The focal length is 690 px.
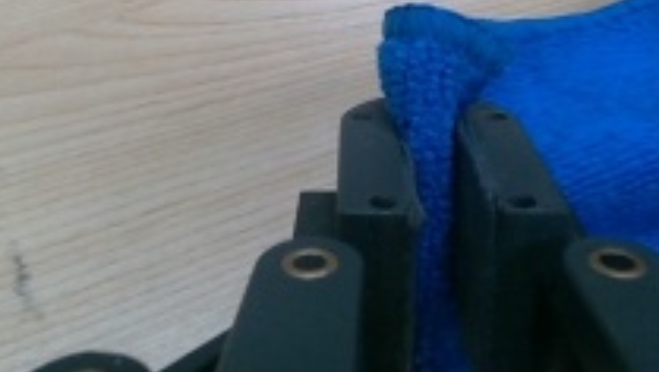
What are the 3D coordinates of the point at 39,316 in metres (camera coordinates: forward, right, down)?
(0.143, -0.058, 0.026)

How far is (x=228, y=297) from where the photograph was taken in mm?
148

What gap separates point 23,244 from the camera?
0.494ft

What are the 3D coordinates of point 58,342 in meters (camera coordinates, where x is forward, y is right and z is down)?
(0.141, -0.054, 0.031)

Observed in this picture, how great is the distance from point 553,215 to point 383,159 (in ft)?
0.080

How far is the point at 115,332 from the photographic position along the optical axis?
14.2 centimetres

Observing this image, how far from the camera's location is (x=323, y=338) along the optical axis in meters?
0.062

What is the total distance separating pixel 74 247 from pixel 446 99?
0.093 meters

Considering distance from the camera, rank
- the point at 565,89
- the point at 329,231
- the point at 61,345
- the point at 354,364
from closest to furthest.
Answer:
the point at 354,364, the point at 329,231, the point at 565,89, the point at 61,345

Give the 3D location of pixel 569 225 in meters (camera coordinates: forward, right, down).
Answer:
(0.075, 0.026, 0.004)

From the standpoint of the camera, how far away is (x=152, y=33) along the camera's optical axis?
0.599 feet

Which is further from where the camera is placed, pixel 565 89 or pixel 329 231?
pixel 565 89

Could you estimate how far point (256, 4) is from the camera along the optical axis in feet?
0.623

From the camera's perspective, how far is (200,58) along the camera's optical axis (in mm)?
179

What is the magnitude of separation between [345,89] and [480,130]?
8.6 cm

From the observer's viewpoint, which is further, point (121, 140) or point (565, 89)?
point (121, 140)

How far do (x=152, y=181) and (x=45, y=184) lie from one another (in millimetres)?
24

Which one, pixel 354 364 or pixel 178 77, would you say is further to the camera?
pixel 178 77

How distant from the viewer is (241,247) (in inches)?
6.03

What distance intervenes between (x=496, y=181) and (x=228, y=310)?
8.1 centimetres

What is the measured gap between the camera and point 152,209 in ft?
0.514

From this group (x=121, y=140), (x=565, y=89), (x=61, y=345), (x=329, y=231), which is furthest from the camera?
(x=121, y=140)
